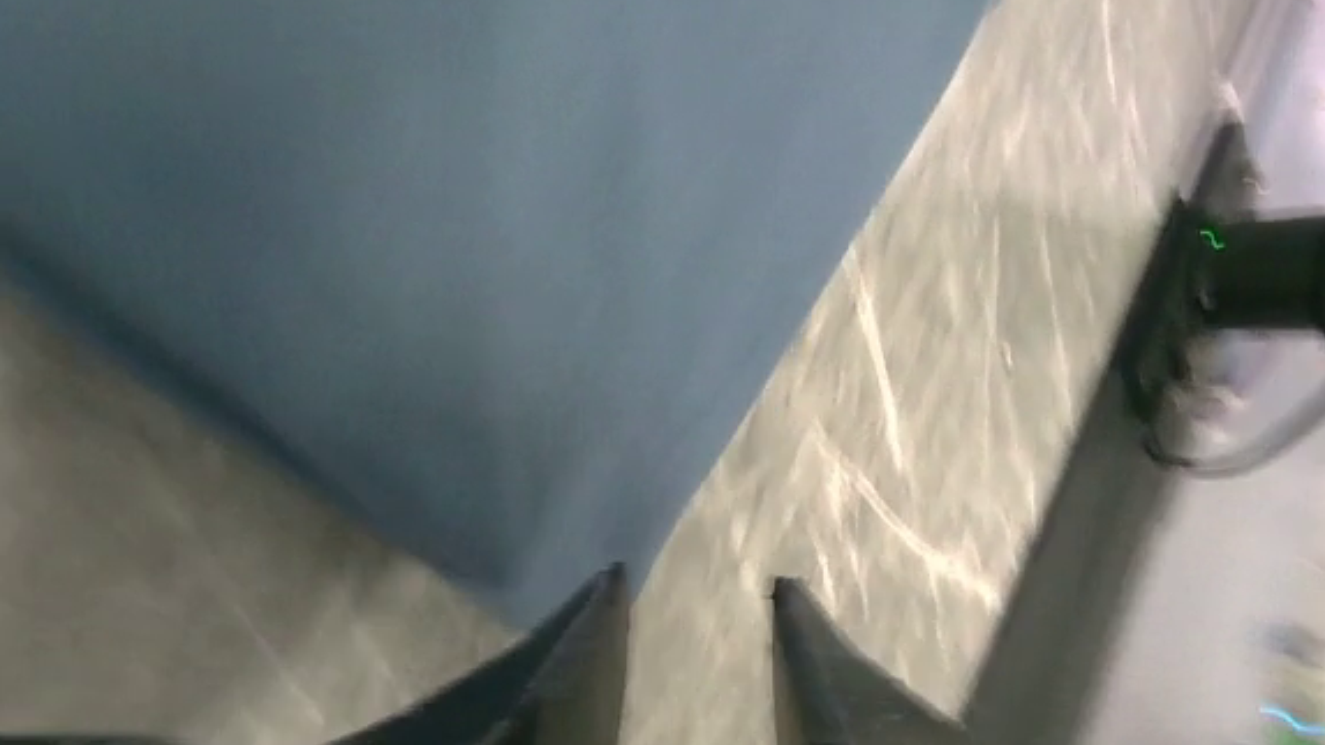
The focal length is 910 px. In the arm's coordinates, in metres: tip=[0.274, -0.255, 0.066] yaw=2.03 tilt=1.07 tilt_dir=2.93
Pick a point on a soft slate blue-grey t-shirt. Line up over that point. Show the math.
Soft slate blue-grey t-shirt: pixel (472, 214)
Going straight down, the gripper lands at: (485, 545)
Gap right in the picture ≈ -0.002 m
Gap up in the picture ≈ 0.067 m
Picture right, in the arm's axes = (cos(yaw), sin(yaw)) = (cos(2.03), sin(2.03)) = (-0.443, 0.896)
Picture up, in the arm's axes = (-sin(yaw), cos(yaw)) = (-0.896, -0.443)
Move = gap right × picture right + gap up × picture up = -0.002 × (-0.443, 0.896) + 0.067 × (-0.896, -0.443) = (-0.059, -0.031) m
Target = tip + move = (0.274, -0.255) + (-0.059, -0.031) = (0.215, -0.286) m
Length of the move = √((-0.059)² + (-0.031)²) = 0.067 m
Lined up before moving (within 0.02 m)? 0.067 ≥ 0.02, so no
